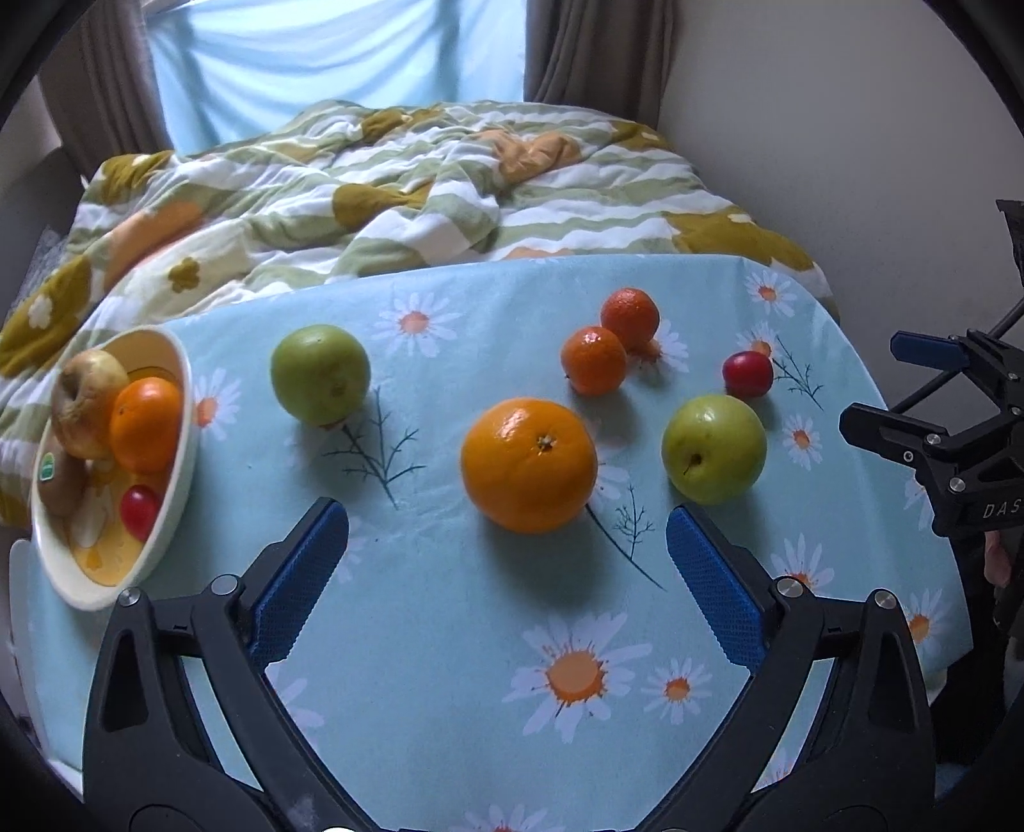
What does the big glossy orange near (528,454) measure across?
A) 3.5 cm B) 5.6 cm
B)
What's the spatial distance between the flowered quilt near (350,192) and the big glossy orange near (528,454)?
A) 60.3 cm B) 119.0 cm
A)
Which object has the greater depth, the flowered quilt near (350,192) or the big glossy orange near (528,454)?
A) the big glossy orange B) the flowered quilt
B)
